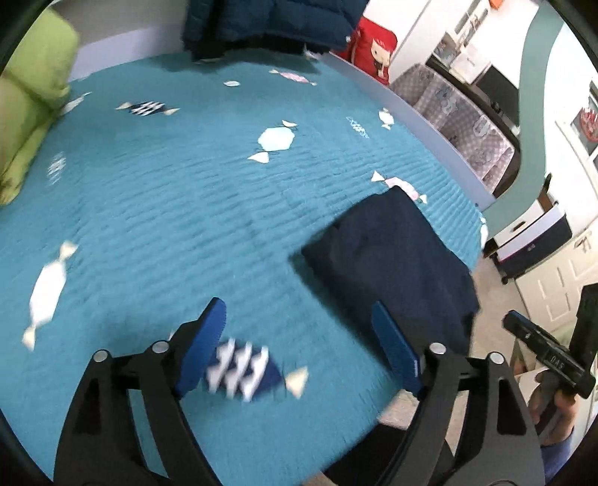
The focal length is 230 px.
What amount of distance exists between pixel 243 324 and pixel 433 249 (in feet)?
0.990

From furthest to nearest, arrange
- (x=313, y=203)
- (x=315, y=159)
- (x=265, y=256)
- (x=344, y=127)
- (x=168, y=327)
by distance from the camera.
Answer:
(x=344, y=127), (x=315, y=159), (x=313, y=203), (x=265, y=256), (x=168, y=327)

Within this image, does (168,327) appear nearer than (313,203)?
Yes

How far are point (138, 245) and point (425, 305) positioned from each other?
37.1 centimetres

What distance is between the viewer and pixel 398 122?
685 millimetres

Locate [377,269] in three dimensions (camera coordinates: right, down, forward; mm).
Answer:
(93, 31, 255)

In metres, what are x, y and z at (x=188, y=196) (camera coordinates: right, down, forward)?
(-0.153, -0.067, 0.297)

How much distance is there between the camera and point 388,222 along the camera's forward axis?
30.2cm

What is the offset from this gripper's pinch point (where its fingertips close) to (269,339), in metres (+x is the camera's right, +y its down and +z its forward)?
(-0.030, 0.072, 0.110)

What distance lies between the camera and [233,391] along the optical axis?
0.647 feet

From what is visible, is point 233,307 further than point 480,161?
No

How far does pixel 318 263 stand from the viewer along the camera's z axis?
26.9cm

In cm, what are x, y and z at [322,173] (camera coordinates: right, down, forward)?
(4.6, -12.7, 41.0)

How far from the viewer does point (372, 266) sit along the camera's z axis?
255 mm

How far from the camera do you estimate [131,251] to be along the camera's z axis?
0.760 feet

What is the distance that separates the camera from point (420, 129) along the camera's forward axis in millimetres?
651

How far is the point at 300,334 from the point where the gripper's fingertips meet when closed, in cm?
14.3

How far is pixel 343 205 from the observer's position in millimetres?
384

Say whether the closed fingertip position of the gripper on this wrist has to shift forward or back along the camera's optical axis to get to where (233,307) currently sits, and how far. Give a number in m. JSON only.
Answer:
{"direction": "forward", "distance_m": 0.115}

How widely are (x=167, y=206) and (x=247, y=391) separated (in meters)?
0.253

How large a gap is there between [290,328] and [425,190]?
482mm

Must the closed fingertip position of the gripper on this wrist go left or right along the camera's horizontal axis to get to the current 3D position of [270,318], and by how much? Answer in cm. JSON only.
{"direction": "left", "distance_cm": 3.0}

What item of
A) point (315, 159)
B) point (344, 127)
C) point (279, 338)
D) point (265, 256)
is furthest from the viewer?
point (344, 127)

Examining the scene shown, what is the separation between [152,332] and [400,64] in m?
1.982

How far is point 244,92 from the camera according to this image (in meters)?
0.485

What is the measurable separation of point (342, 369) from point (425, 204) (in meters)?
0.417

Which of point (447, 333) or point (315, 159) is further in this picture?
point (315, 159)
